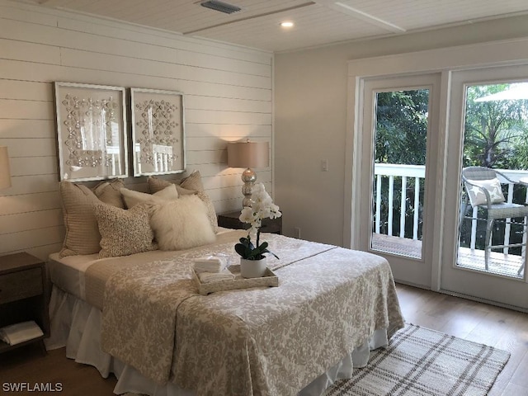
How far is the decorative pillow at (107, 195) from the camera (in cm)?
343.2
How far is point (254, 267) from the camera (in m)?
2.520
